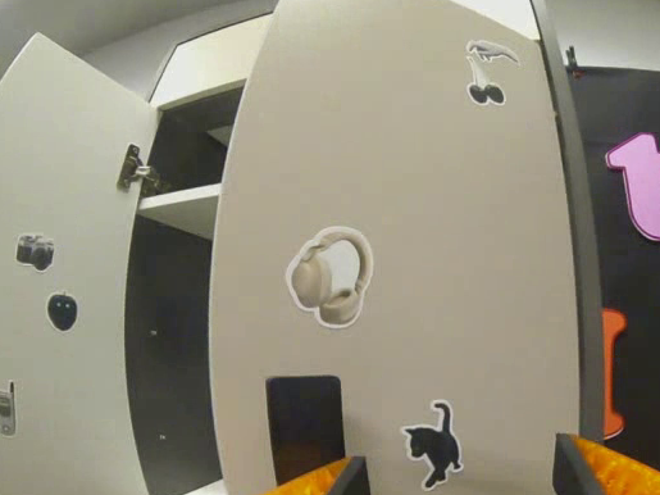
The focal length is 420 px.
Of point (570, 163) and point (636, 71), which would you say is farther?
point (636, 71)

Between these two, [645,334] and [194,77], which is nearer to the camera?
[194,77]

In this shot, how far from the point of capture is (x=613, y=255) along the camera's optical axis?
27.84 inches

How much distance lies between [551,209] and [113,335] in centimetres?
48.6

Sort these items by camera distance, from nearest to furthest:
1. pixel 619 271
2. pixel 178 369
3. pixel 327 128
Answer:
pixel 327 128, pixel 178 369, pixel 619 271

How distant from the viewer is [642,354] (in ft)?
2.048

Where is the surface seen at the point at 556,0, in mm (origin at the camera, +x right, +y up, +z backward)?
(1082, 1587, -1595)

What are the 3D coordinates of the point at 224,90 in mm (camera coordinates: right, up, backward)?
(-146, 224, -481)

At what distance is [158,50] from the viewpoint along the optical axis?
158.7cm

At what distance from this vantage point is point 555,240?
0.877ft

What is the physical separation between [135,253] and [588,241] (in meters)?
0.505

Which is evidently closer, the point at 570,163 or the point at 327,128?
the point at 327,128

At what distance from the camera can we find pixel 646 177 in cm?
72.2

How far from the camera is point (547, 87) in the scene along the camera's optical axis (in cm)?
31.0

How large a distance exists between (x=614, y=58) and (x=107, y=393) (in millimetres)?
2207

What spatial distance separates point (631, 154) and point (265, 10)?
0.859 metres

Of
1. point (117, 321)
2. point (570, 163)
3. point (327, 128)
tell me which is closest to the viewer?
point (327, 128)

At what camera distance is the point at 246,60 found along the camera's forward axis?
47.5cm

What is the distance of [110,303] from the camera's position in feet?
1.443

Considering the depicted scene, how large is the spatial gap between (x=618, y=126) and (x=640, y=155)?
0.109 metres

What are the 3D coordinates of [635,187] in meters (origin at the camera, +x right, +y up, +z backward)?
(0.675, 0.172, -0.727)

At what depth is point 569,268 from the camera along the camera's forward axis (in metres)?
0.266

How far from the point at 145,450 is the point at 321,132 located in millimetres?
491
